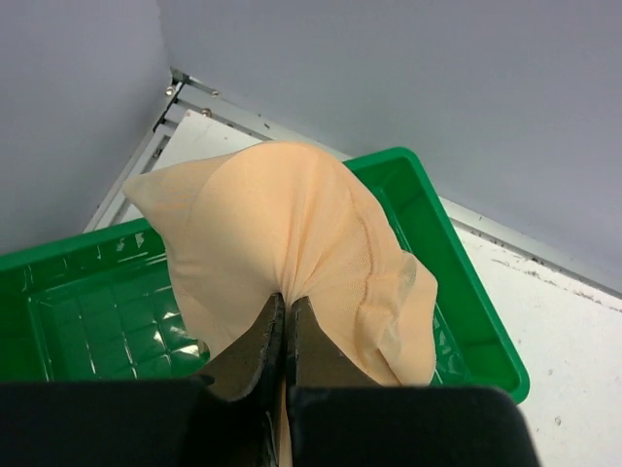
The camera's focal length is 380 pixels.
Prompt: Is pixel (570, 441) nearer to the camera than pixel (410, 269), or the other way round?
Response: Pixel (410, 269), by the look of it.

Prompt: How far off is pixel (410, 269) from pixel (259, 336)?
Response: Approximately 8.0 cm.

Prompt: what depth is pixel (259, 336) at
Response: About 10.0 cm from the camera.

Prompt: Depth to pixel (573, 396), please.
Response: That's 39.0 cm.

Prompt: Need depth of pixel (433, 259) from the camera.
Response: The camera is 37.1 cm from pixel (433, 259).

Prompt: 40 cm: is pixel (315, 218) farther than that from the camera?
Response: no

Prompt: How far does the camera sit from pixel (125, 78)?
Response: Somewhere near 34.7 cm.

